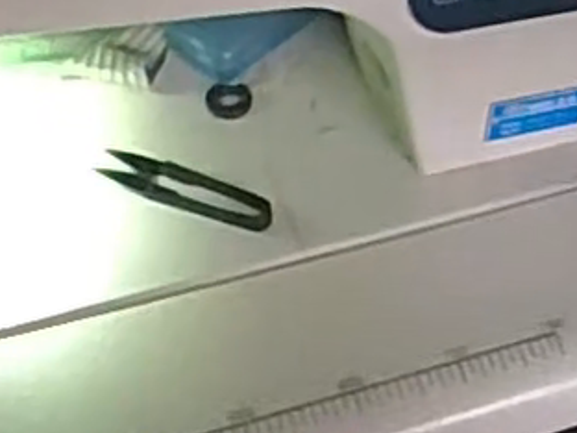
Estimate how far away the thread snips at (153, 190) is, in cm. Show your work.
Opposite edges: (98, 168), (272, 225)
Actual span ≈ 9.4 cm
Span in pixels = √((272 − 98)² + (225 − 168)²) = 183 px
Focal length ≈ 1190 px
Depth = focal length × actual span ÷ span in pixels = 1190 × 9.4 ÷ 183 = 61.1 cm
